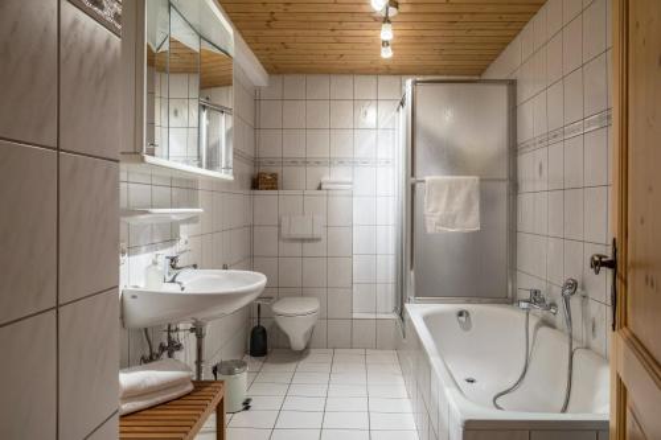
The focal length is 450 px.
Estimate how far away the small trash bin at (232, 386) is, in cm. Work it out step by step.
Endpoints: (230, 359), (230, 413)
Real span ≈ 32.0 cm
Apparent span = 413 - 359 = 54 px
Depth = focal length · real span / apparent span = 450 · 32.0 / 54 = 266.7 cm
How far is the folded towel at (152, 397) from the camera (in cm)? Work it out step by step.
Endpoints: (120, 408), (193, 387)
Real span ≈ 27.4 cm
Apparent span = √((193 - 120)² + (408 - 387)²) = 76 px
Depth = focal length · real span / apparent span = 450 · 27.4 / 76 = 162.2 cm
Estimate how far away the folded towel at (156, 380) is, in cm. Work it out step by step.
Endpoints: (119, 386), (190, 368)
Real span ≈ 26.6 cm
Apparent span = √((190 - 119)² + (386 - 368)²) = 73 px
Depth = focal length · real span / apparent span = 450 · 26.6 / 73 = 164.0 cm
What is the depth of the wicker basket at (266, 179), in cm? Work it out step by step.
Endpoints: (256, 180), (278, 180)
Real span ≈ 19.0 cm
Apparent span = 278 - 256 = 22 px
Depth = focal length · real span / apparent span = 450 · 19.0 / 22 = 388.6 cm
